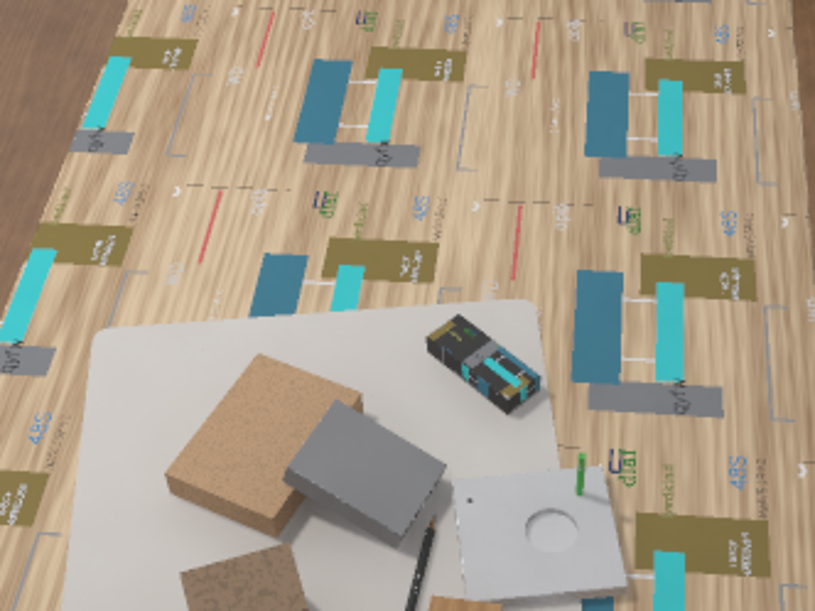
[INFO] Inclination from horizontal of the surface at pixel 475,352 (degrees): 1
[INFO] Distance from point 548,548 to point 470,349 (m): 0.19
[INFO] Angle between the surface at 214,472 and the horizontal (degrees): 0
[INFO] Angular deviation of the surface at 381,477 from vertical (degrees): 73
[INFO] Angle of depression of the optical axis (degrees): 47
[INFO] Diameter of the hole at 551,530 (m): 0.04
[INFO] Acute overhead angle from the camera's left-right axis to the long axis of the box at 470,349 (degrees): 48
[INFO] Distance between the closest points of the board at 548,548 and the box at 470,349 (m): 0.06
